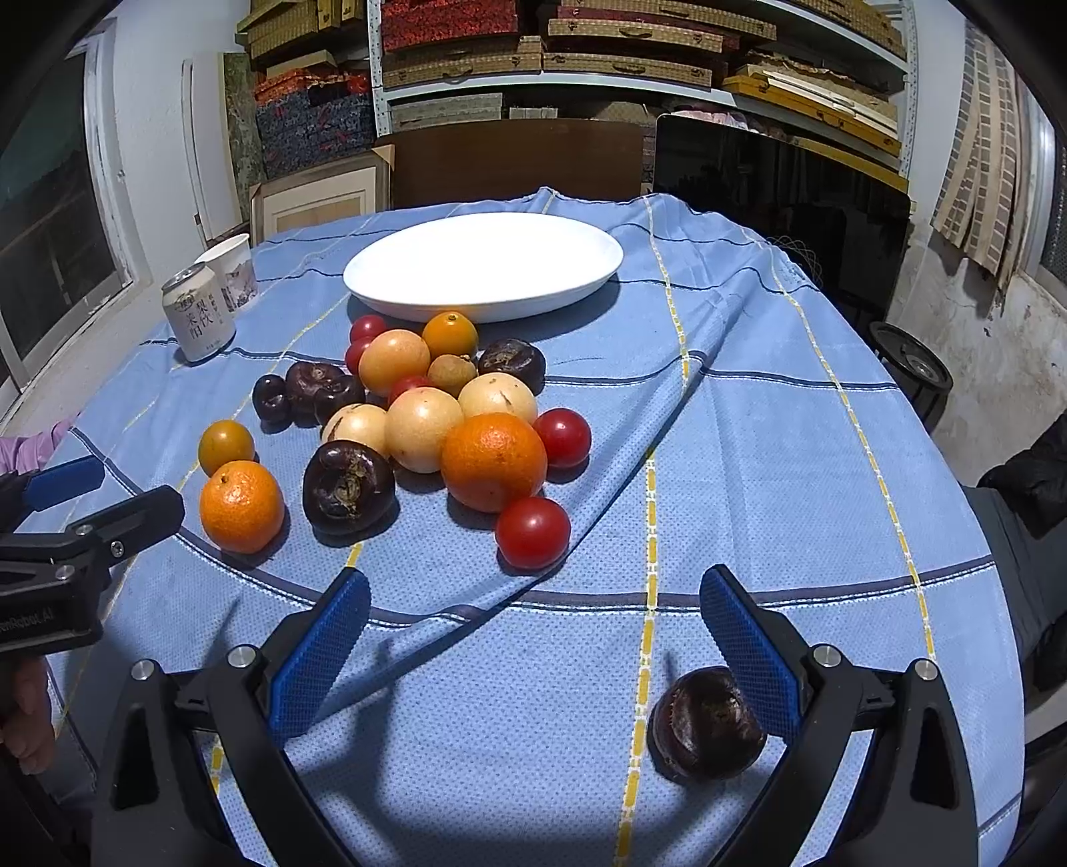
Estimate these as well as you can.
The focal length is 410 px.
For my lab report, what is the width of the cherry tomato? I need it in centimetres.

3 cm

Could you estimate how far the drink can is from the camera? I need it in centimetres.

28 cm

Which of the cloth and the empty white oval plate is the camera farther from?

the empty white oval plate

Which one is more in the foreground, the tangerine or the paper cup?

the tangerine

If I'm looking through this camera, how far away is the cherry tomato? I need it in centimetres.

16 cm

